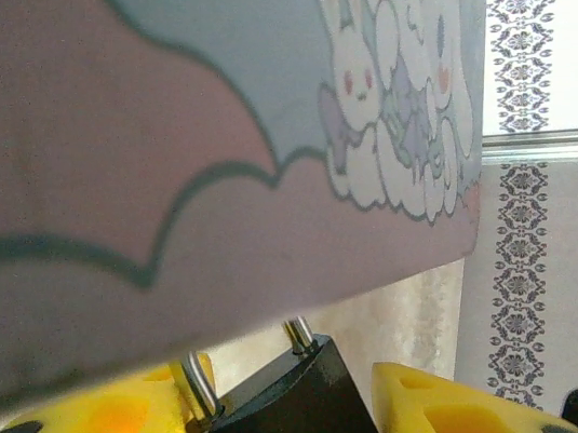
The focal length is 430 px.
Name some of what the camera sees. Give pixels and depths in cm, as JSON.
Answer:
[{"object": "small black padlock", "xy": [283, 427], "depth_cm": 7.2}]

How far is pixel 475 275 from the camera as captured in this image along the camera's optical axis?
2.222 ft

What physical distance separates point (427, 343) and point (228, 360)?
32.4cm

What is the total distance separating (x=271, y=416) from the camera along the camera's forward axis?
0.235ft

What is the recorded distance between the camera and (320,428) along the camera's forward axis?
76mm

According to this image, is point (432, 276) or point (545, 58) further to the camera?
point (545, 58)

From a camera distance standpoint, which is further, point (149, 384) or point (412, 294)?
point (412, 294)

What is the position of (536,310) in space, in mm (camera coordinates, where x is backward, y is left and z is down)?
(-621, -365, 139)

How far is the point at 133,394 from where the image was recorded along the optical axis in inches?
2.82

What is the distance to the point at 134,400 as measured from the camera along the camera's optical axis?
71 mm

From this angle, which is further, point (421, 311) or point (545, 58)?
point (545, 58)

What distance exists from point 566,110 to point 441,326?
40.9 centimetres

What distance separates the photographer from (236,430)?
69mm

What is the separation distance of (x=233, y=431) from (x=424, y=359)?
383mm

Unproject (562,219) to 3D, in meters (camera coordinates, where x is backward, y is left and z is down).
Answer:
(-0.657, -0.425, 0.005)

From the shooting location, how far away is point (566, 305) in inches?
23.87

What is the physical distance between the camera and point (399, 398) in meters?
0.072

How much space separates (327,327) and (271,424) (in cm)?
14.8
